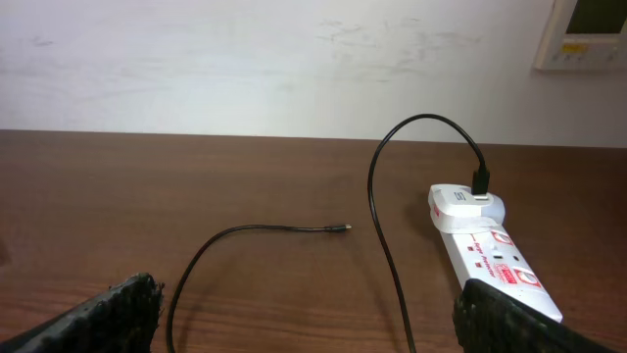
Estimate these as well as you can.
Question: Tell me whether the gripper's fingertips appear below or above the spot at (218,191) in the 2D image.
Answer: Below.

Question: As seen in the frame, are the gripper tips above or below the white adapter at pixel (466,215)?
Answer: Below.

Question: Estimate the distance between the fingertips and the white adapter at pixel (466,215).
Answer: Roughly 285 mm.

